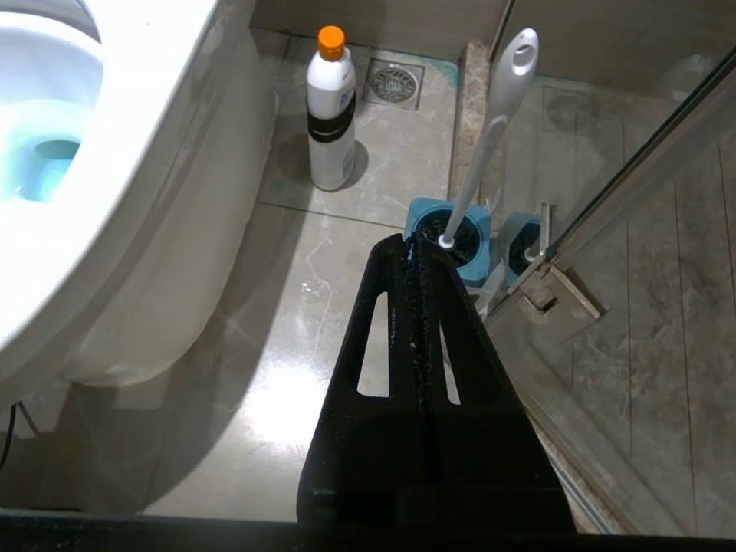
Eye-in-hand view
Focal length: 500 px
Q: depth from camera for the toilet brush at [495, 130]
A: 0.394 m.
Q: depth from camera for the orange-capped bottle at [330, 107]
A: 0.604 m.
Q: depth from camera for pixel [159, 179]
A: 0.367 m.
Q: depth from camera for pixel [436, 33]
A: 0.830 m.
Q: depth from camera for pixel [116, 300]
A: 0.422 m.
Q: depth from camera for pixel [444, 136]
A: 0.827 m.
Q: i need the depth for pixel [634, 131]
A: 0.292 m.
